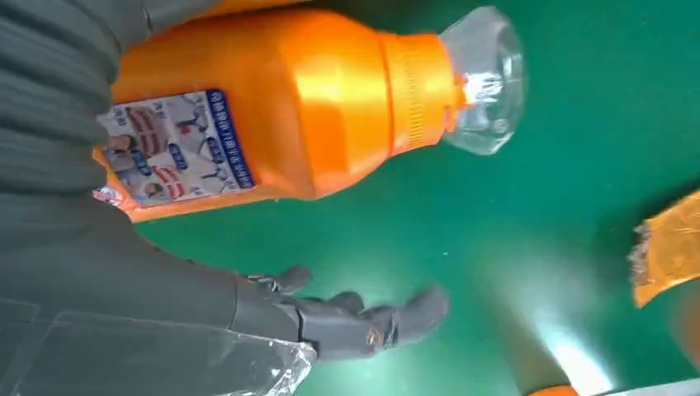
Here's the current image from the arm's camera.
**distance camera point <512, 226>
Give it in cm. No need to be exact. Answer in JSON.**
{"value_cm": 26}

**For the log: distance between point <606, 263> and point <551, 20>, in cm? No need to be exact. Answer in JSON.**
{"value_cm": 22}

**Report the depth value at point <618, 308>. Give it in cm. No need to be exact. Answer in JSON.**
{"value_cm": 35}

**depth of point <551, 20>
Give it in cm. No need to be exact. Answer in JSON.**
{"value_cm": 18}

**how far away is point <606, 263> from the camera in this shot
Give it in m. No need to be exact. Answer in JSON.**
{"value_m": 0.30}

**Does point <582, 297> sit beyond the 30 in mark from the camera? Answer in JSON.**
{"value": false}

